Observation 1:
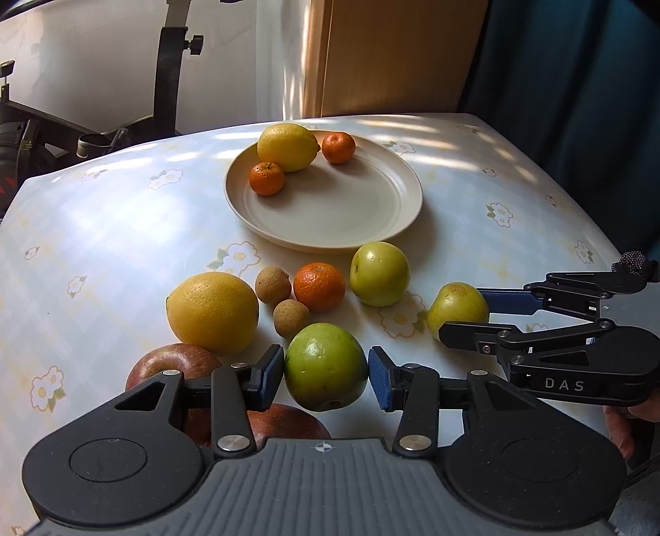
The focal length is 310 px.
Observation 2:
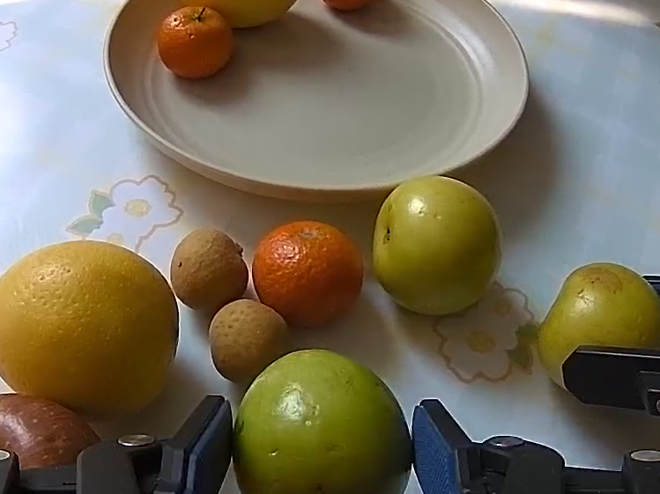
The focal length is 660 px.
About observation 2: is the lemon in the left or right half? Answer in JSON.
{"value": "left"}
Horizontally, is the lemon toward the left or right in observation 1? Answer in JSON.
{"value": "left"}
